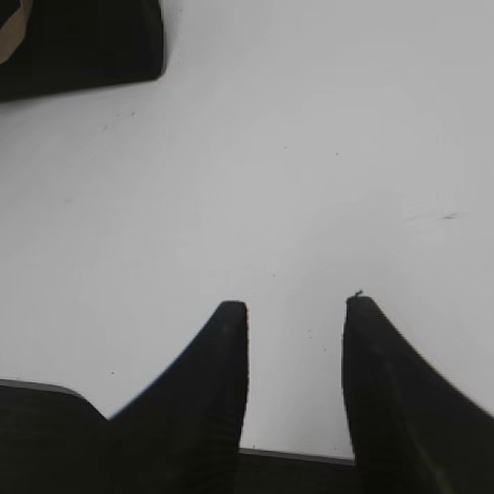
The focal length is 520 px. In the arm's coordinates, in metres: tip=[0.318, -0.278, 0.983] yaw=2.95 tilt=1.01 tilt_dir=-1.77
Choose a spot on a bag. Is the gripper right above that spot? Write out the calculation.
Bag: at (58, 43)
Where the gripper would land: (289, 483)
Error right in the picture ~ -0.186 m
Error up in the picture ~ 0.323 m
Picture right, in the arm's axes = (cos(yaw), sin(yaw)) = (cos(2.95), sin(2.95)) = (-0.982, 0.190)
Picture up, in the arm's axes = (-sin(yaw), cos(yaw)) = (-0.190, -0.982)
Move = error right * picture right + error up * picture up = -0.186 * (-0.982, 0.190) + 0.323 * (-0.190, -0.982) = (0.121, -0.353) m
Target = tip + move = (0.318, -0.278) + (0.121, -0.353) = (0.439, -0.631) m
Length of the move = sqrt(0.121**2 + (-0.353)**2) = 0.373 m
Lined up (within 0.02 m)? 0.373 >= 0.02, so no
